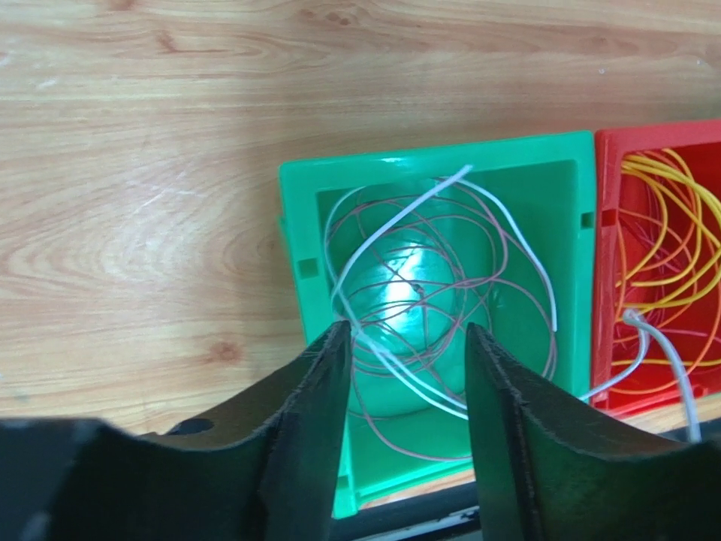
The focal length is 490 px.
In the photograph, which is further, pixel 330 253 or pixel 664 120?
pixel 664 120

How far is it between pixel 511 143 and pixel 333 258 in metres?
0.108

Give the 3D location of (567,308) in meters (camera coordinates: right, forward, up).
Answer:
(0.088, 0.199, -0.016)

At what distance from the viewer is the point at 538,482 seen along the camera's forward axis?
59 mm

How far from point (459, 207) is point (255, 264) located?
107mm

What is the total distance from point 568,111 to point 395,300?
0.462 feet

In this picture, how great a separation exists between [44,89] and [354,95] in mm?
126

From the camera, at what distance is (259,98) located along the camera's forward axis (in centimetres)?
22.4

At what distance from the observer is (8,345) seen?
0.228 meters

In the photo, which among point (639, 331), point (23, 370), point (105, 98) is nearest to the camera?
point (105, 98)

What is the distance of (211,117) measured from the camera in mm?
222

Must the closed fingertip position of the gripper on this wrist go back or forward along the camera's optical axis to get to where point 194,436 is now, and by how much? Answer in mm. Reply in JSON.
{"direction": "back", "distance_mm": 81}

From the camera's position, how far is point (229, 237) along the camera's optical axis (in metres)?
0.237

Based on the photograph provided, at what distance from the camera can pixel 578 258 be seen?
0.190m

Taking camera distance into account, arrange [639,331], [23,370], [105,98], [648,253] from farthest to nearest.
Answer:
[639,331] > [648,253] > [23,370] > [105,98]

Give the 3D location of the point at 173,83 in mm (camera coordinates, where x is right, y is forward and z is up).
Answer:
(-79, 215, 79)

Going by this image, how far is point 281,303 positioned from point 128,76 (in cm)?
11.9

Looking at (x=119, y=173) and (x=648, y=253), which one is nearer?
(x=119, y=173)

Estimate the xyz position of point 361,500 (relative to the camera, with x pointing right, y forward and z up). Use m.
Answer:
(0.001, 0.233, -0.110)

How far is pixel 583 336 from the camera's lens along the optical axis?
0.201 m

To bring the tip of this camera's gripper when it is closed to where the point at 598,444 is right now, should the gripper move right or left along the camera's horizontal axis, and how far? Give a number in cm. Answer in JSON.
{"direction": "right", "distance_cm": 1.7}

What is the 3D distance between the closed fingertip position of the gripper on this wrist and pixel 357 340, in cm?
11.5

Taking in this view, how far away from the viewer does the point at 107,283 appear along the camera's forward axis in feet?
0.755

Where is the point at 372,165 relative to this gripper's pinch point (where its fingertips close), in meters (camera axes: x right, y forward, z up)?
(-0.010, 0.013, 0.055)

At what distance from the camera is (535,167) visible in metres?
0.202

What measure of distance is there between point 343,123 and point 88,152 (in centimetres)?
10.9
